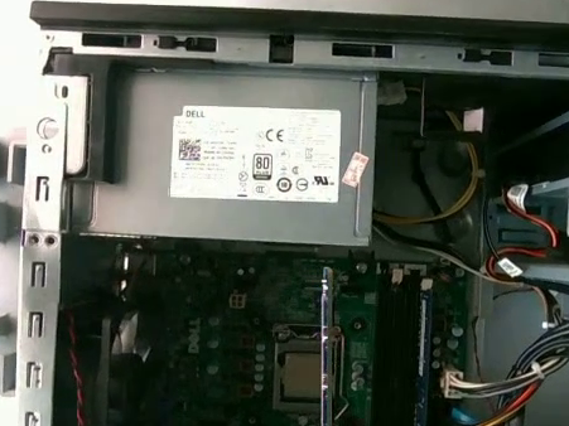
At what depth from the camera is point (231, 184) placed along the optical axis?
233 mm

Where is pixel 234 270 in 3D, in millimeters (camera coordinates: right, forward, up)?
(-37, 372, -43)

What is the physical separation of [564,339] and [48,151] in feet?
1.007

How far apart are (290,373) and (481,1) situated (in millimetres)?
263

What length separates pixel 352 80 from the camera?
0.768 ft

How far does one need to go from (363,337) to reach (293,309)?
0.185 ft

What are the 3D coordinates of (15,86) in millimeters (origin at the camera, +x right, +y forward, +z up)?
(-210, 402, 98)

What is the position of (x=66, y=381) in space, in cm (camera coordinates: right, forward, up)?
(-9.9, 22.2, -7.6)

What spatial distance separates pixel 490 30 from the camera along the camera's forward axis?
220 millimetres

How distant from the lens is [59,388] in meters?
0.220

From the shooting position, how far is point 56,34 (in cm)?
23.1

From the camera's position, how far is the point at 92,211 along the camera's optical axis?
0.768ft

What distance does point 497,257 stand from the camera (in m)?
0.308

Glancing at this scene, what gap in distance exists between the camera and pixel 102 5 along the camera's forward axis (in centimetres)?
22.5

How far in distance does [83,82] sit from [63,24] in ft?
0.093

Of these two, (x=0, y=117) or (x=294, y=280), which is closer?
(x=294, y=280)

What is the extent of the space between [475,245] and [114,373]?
10.56 inches

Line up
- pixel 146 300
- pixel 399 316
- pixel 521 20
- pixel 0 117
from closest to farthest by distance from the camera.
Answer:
pixel 521 20, pixel 146 300, pixel 399 316, pixel 0 117

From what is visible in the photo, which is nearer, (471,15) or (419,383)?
(471,15)

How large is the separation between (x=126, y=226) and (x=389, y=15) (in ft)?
0.490

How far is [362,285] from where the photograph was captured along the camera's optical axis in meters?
0.367

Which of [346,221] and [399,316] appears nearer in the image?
[346,221]

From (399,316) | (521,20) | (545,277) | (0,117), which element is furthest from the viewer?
(0,117)
